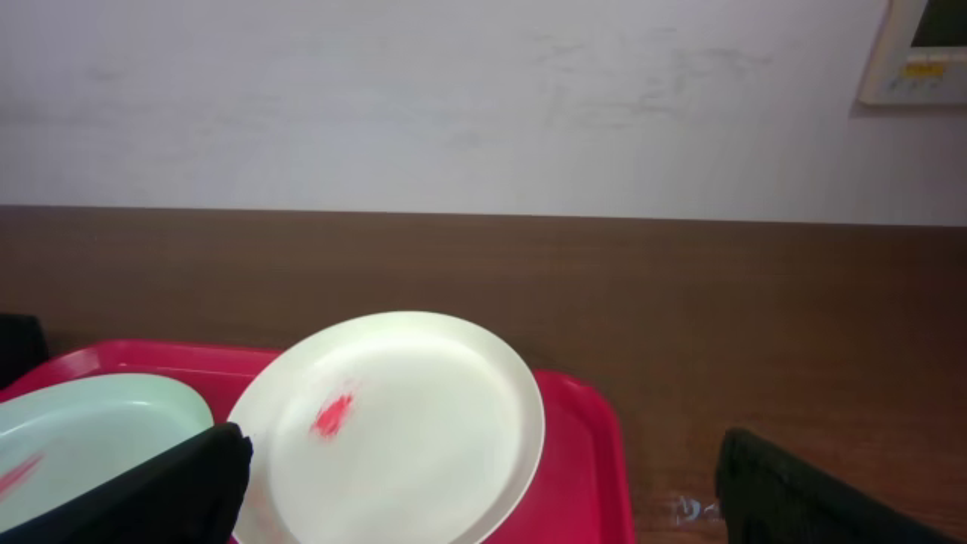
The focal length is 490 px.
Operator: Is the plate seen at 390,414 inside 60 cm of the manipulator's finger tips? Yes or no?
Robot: yes
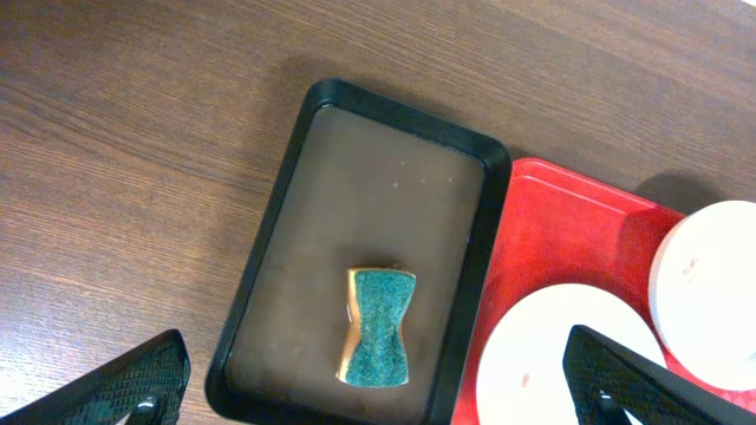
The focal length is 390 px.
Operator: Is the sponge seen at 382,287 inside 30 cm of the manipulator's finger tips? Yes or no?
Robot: yes
